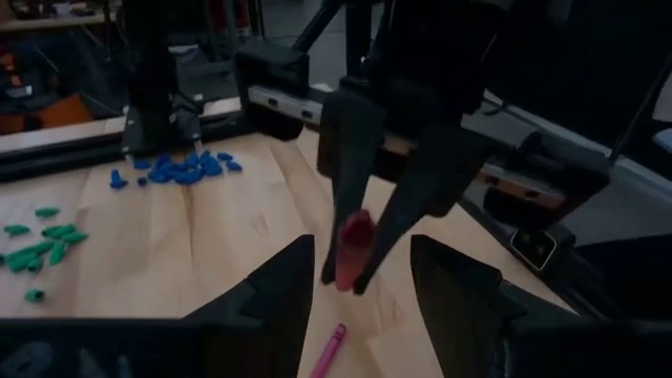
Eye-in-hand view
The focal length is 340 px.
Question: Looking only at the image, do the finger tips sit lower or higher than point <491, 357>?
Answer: Higher

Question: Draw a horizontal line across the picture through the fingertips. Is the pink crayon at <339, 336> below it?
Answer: Yes

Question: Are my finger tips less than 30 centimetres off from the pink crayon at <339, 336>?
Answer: Yes

